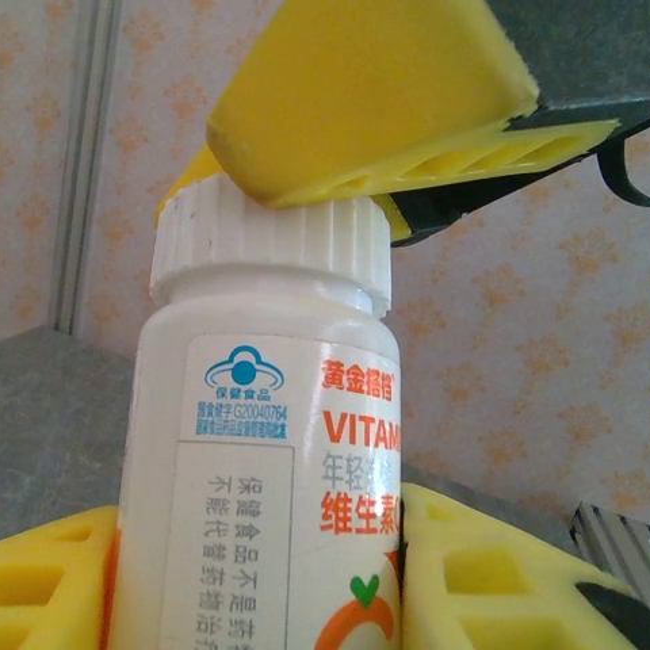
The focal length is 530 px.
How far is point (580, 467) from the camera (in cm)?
62.5
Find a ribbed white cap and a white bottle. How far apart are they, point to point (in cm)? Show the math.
Ribbed white cap: at (215, 226), depth ≈ 7.6 cm
White bottle: at (260, 493), depth ≈ 6.4 cm
Difference in the image plane ≈ 3.5 cm
Depth difference = 7.6 − 6.4 = 1.2 cm
Straight-line distance = √(difference in the image plane² + depth difference²) = √(3.5² + 1.2²) = 3.7 cm
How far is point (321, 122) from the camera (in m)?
0.069
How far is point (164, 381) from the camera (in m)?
0.072
